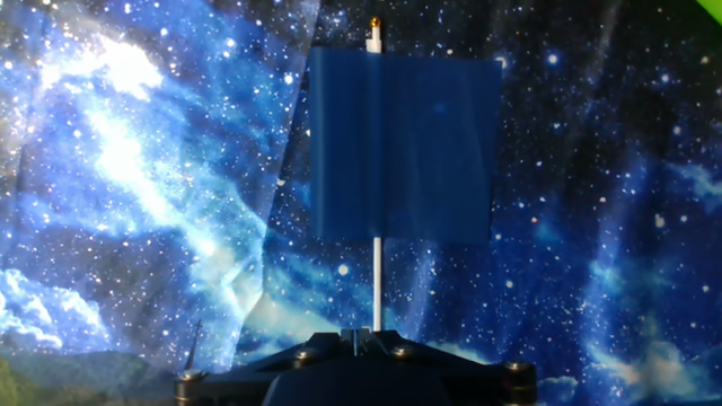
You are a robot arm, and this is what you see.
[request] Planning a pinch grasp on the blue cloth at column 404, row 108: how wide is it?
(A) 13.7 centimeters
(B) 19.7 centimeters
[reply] A
